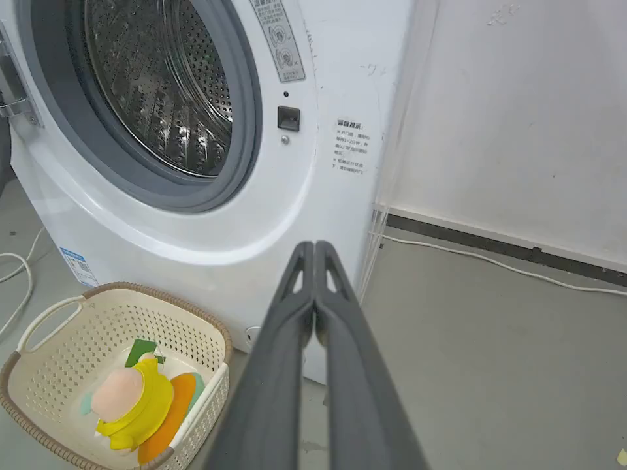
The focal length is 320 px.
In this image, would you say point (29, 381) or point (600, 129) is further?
point (600, 129)

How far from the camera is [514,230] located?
2.698ft

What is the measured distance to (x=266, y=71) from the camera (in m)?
0.289

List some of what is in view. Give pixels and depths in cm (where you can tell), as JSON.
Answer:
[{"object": "thin white cable", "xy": [511, 269]}, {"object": "black skirting strip", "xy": [478, 245], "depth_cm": 87.3}, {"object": "small cream perforated plastic basket", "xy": [106, 327], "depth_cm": 58.0}, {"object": "scuffed white wall", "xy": [543, 118], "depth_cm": 66.3}]

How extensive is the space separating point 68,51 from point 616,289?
3.944 feet

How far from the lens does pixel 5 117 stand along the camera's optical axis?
42.3 centimetres

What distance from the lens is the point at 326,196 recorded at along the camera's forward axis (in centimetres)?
32.1

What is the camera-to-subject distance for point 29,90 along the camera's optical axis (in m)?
0.418

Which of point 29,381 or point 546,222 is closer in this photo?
point 29,381

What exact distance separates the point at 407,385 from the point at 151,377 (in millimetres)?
442

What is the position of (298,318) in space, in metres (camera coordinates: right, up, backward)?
(-0.004, -0.021, -0.079)

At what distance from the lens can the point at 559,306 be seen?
2.459ft

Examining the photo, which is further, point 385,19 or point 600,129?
point 600,129

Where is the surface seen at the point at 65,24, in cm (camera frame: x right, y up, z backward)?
(-32.7, 27.8, -39.7)

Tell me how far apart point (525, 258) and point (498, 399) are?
409 mm

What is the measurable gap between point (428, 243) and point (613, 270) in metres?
0.437

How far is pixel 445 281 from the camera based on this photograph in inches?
31.56

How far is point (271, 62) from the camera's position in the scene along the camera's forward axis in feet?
0.926
